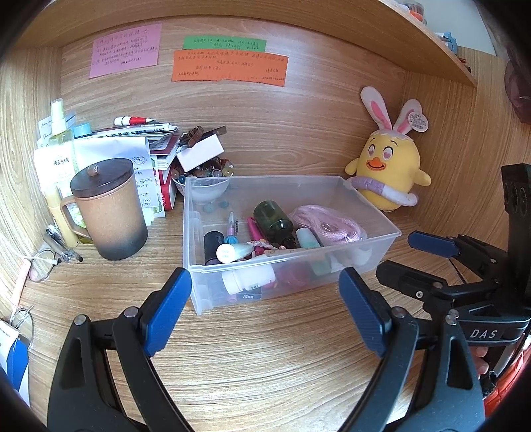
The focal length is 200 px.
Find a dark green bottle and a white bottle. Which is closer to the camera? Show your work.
Dark green bottle: pixel (274, 219), depth ≈ 26.8 cm
White bottle: pixel (249, 279), depth ≈ 17.1 cm
Comparison: 17.1 < 26.8
Closer to the camera: white bottle
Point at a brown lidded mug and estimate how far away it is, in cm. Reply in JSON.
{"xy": [110, 209], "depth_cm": 17.6}
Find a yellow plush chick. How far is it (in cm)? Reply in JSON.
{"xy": [388, 166], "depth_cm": 33.5}
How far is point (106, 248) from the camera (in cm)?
19.6
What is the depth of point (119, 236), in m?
0.199
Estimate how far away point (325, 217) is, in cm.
27.6
